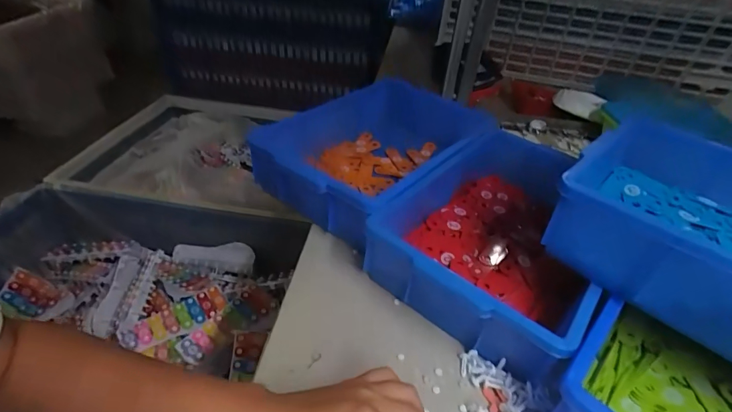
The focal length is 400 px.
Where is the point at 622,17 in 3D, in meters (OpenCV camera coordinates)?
(0.662, -0.488, 1.020)

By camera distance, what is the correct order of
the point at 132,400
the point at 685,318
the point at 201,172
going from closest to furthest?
the point at 132,400 → the point at 685,318 → the point at 201,172

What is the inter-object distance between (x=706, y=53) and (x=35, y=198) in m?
1.75

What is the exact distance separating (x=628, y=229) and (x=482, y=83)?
0.72m

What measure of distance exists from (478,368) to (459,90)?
0.69 meters

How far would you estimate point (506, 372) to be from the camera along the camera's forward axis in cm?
41.3

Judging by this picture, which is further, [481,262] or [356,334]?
[481,262]

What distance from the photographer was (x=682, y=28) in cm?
98.7

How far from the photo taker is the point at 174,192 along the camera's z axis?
1.08 meters

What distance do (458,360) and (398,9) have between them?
4.692 feet

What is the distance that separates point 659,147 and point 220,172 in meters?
1.14

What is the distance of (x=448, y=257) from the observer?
52.4cm

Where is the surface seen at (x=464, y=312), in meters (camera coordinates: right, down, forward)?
(0.103, 0.111, 0.412)

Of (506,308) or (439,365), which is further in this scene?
(439,365)

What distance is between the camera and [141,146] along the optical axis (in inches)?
52.65

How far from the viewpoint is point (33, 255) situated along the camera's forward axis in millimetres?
1045

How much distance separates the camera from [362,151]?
2.389 ft

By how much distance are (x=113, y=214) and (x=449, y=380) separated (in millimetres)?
1004

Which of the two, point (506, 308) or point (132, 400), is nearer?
point (132, 400)

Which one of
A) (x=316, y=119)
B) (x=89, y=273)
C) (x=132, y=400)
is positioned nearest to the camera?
(x=132, y=400)

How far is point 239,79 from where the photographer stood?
1.39 m

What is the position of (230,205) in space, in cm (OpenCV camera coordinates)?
(-35.7, -0.1, 104.3)

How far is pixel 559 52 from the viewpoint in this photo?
1.09 metres
